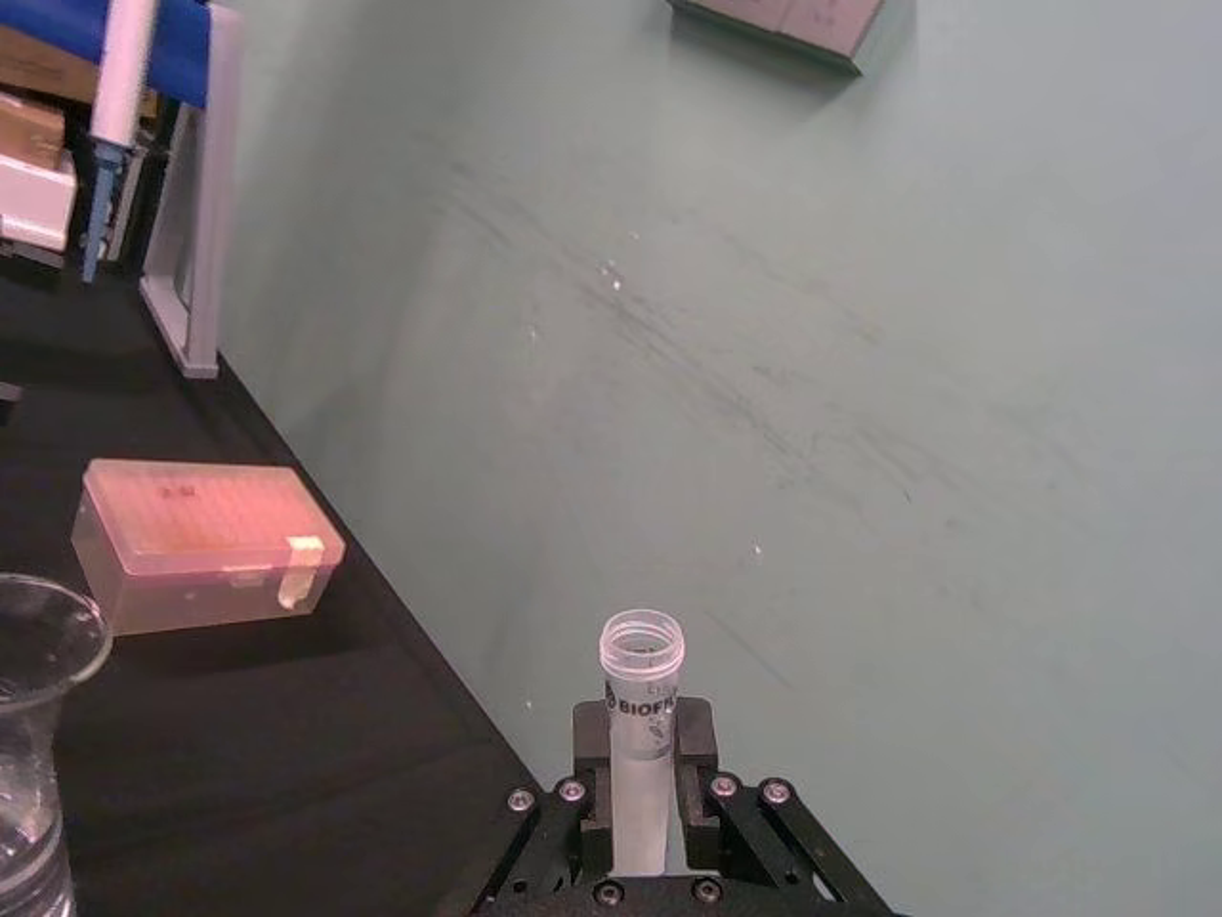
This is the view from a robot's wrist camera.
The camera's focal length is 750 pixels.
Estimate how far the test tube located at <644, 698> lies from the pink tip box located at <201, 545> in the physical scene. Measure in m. 0.322m
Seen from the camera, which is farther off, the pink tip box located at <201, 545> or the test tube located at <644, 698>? the pink tip box
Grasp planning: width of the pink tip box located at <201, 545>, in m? 0.092m
